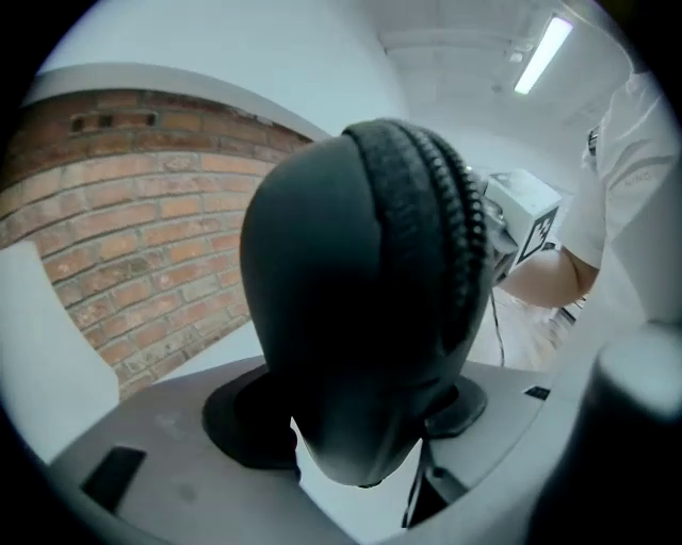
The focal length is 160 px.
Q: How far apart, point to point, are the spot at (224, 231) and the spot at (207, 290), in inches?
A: 7.3 inches
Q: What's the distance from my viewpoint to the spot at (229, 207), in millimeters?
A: 418 millimeters
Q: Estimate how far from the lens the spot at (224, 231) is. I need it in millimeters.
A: 421 millimeters
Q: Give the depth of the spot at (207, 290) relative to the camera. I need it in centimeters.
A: 40.0 centimeters
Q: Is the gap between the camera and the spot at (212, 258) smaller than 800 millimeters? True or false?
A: true
